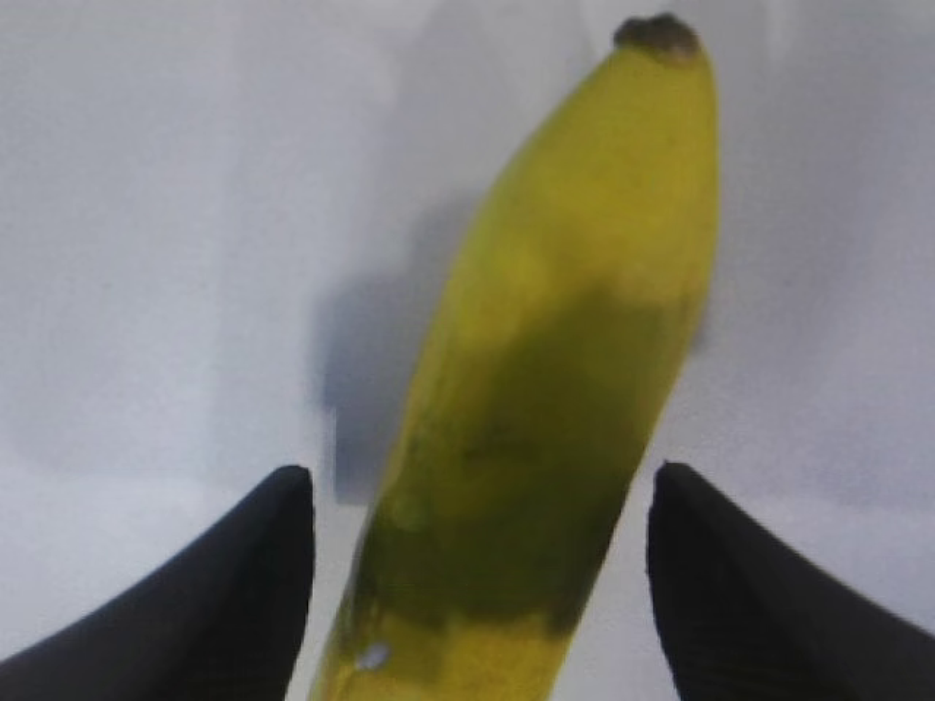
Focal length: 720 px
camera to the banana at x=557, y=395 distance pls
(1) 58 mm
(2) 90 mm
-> 2
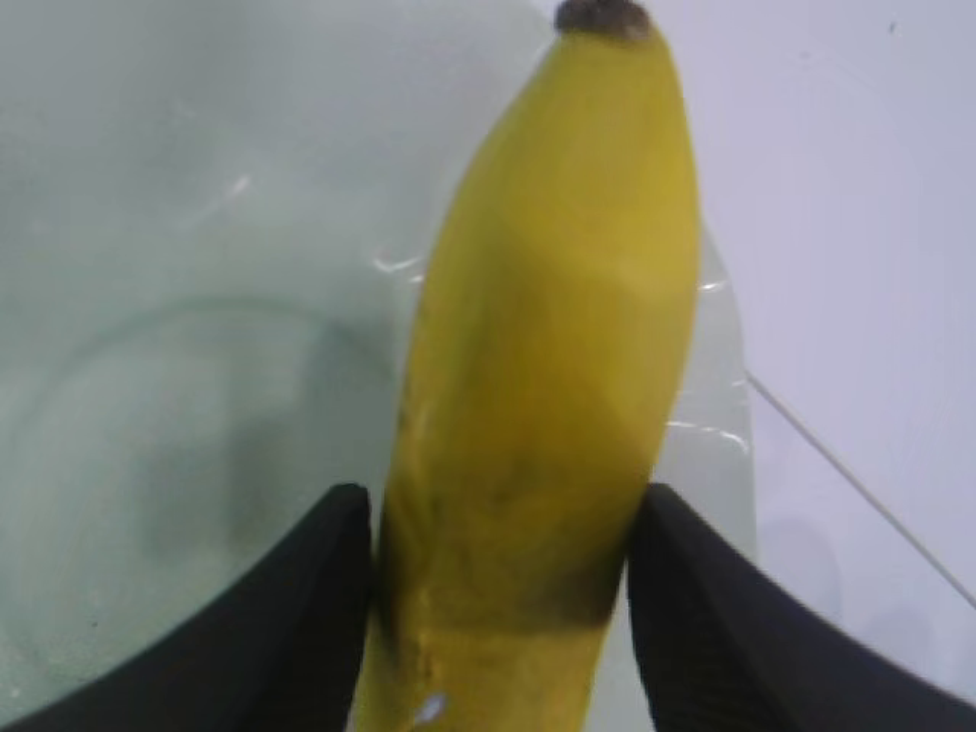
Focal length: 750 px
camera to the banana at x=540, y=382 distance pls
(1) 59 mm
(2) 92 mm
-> 2
